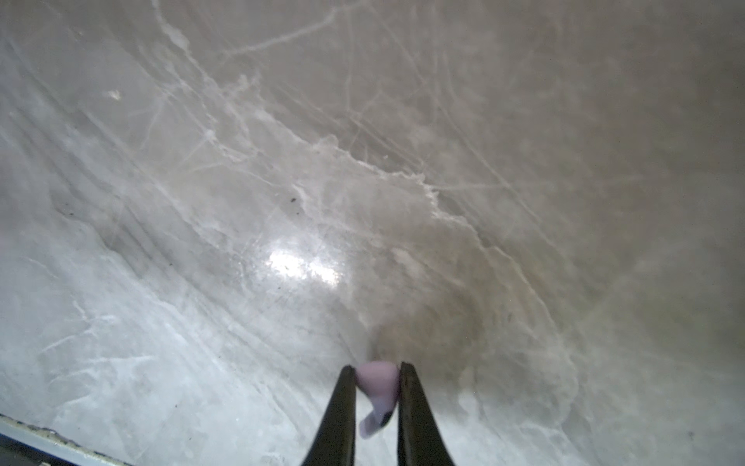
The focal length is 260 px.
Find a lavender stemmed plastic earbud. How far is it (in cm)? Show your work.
Position in the image: (376, 374)
Opposite edges: (376, 361), (381, 428)
Apparent span = √((381 − 376)² + (428 − 361)²) = 67 px
Actual span ≈ 2.4 cm
Distance from the camera = focal length × actual span / apparent span = 260 × 2.4 / 67 = 9.3 cm
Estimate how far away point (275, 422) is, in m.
0.120
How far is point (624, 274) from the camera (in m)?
0.092
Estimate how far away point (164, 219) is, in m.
0.108
